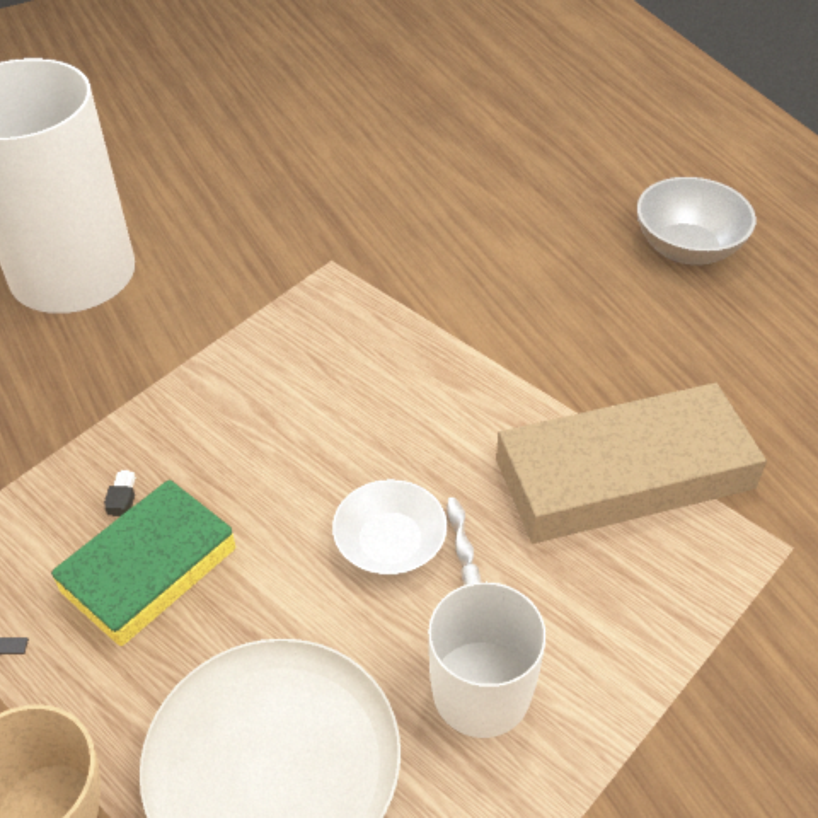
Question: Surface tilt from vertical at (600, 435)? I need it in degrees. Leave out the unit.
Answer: 90

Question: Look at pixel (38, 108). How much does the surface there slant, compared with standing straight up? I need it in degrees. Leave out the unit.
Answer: 0

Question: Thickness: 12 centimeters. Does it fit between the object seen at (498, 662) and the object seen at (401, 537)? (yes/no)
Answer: no

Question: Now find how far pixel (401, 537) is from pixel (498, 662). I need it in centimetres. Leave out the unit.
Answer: 12

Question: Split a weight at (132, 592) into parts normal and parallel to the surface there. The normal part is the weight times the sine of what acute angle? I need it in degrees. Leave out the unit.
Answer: 90

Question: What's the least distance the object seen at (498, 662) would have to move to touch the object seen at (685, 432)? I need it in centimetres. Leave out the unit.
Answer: 9

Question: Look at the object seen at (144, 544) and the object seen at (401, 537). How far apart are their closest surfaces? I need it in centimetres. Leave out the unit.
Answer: 7

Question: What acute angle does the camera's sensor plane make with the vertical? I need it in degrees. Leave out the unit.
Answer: 49

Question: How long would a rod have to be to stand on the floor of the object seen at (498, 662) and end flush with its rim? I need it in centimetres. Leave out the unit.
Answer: 7

